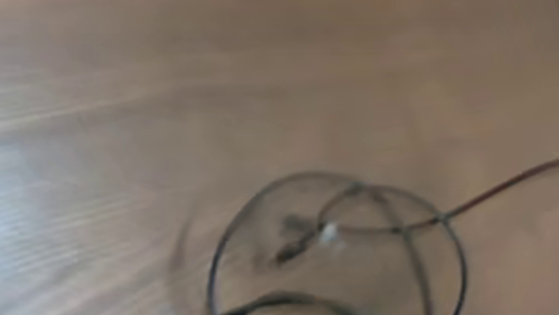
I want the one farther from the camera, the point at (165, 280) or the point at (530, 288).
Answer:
The point at (530, 288).
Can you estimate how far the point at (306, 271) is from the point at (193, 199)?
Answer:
11.4 cm.
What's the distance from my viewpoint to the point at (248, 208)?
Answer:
46.7 cm.
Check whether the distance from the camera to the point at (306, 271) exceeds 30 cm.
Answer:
Yes.
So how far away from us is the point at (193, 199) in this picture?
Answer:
43.9 cm.
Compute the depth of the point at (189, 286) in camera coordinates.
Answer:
42.1 cm.
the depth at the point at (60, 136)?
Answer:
39.2 cm.
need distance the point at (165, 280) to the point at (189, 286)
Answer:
1.9 cm.
